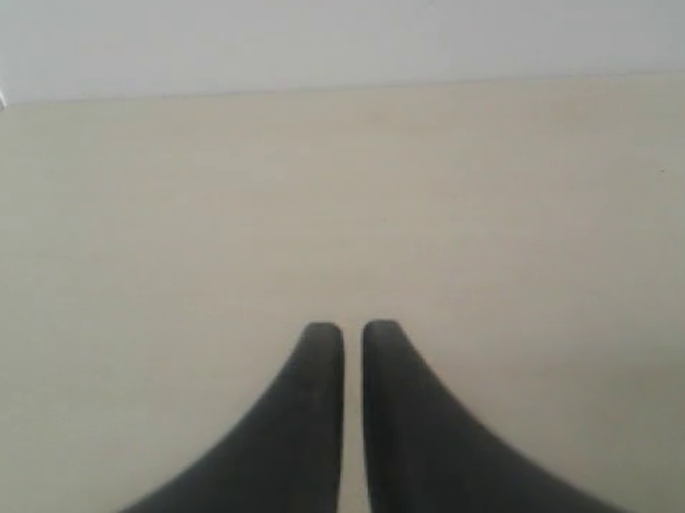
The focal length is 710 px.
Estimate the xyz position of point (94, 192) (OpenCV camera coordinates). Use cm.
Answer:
(-19.7, -5.1, 56.7)

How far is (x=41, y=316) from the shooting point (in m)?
0.442

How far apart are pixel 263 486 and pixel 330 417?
19 millimetres

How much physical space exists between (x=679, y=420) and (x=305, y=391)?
29.5 cm

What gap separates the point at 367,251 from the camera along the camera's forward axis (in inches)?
18.23

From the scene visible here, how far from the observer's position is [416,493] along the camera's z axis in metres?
0.067

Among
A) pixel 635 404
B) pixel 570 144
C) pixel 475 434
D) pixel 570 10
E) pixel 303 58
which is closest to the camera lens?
pixel 475 434

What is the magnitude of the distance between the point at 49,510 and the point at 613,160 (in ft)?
1.403

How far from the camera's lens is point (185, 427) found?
14.15 inches

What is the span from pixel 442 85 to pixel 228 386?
16.01 inches

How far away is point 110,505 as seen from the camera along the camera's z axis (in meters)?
0.328

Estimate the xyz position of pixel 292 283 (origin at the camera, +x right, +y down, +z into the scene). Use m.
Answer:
(-0.031, 0.016, 0.444)

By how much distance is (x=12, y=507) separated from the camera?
33.2cm

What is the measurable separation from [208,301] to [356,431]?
335mm

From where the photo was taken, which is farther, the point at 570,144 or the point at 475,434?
the point at 570,144

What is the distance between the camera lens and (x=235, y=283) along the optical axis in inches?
17.72

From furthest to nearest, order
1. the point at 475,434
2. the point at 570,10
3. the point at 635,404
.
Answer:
the point at 570,10
the point at 635,404
the point at 475,434

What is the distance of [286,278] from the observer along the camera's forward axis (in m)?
0.449

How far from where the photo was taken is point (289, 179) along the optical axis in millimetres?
554

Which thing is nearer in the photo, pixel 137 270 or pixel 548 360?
pixel 548 360

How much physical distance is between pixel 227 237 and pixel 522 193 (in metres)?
0.211

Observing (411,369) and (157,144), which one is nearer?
(411,369)

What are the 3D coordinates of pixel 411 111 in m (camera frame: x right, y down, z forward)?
(0.063, -0.131, 0.632)
